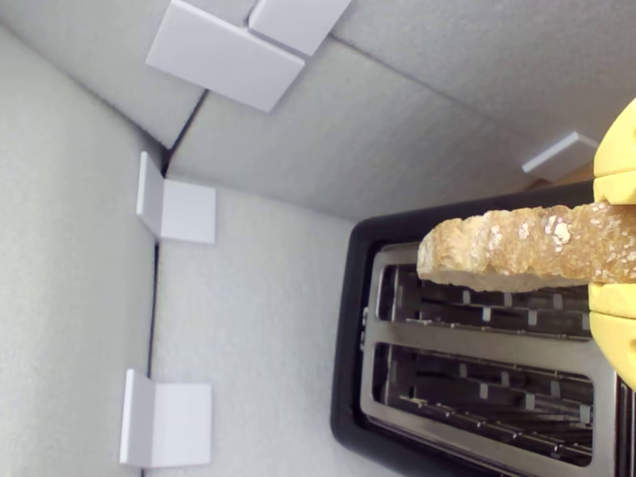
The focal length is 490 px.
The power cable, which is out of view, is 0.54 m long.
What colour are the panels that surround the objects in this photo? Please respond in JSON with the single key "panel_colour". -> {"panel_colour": "grey"}
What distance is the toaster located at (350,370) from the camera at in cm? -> 51.2 centimeters.
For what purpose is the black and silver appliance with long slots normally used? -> It is normally used for toasting slices of bread.
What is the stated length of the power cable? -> The stated length of the power cable is 0.54 m.
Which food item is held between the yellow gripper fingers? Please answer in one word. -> Bread
